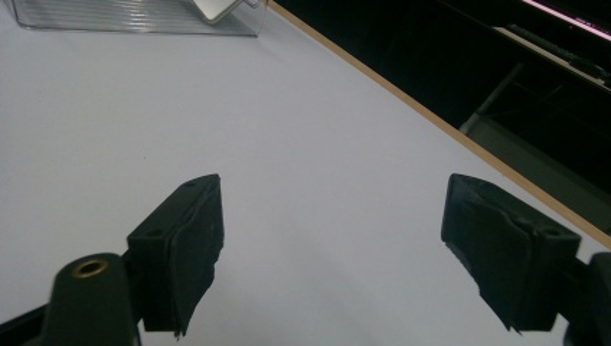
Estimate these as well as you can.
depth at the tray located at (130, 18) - 32.7 centimetres.
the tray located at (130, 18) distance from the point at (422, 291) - 37.5 centimetres.
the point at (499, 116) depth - 157.0 centimetres.
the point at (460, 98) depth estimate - 161.0 centimetres.
